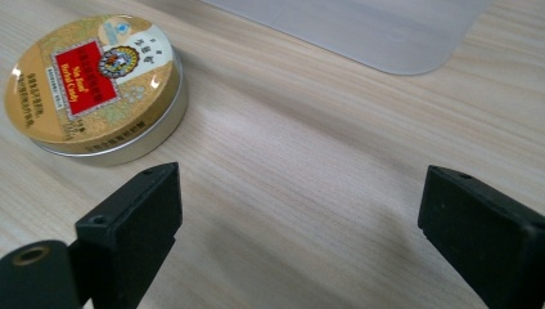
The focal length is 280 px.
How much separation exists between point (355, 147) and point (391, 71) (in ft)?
0.161

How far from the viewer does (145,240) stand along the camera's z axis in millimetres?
67

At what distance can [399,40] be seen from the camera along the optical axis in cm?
15.1

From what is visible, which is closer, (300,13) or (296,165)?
(296,165)

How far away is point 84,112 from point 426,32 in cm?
17.1

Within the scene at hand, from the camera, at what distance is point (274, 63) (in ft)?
0.480

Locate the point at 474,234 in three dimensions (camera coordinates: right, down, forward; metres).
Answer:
(0.049, 0.020, 0.067)

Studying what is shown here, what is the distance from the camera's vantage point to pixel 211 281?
0.102m

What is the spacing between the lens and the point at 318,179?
0.387 ft

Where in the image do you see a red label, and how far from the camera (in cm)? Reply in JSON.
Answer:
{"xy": [93, 80], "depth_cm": 11.5}

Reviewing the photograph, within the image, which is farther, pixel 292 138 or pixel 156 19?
pixel 156 19

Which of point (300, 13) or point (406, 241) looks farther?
point (300, 13)

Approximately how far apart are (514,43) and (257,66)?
137 millimetres

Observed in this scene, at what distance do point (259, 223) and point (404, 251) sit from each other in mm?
56

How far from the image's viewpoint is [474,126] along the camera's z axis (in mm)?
127

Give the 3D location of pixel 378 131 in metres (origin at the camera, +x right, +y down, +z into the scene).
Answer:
(0.048, -0.010, 0.127)

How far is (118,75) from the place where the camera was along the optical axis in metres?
0.116

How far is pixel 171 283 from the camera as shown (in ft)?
0.335
